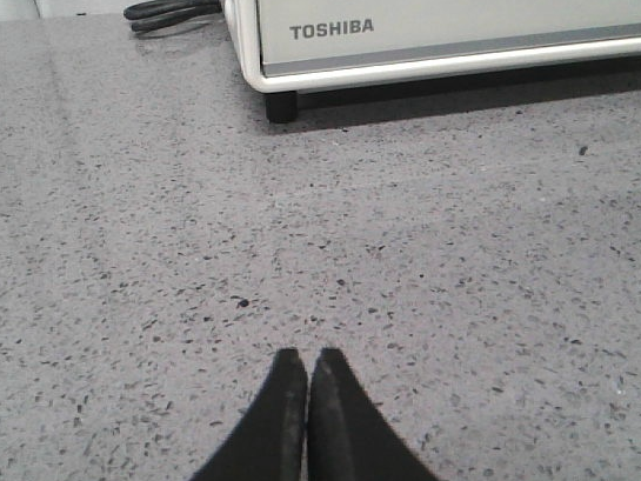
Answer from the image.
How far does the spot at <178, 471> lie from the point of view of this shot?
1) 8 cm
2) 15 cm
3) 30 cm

2

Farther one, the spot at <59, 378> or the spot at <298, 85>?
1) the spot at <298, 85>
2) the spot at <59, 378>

1

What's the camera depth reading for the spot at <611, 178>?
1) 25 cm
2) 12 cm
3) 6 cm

1

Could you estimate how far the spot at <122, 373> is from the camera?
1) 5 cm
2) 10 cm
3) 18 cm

3

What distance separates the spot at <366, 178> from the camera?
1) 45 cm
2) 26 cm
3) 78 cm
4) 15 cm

2

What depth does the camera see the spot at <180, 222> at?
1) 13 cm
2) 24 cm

2

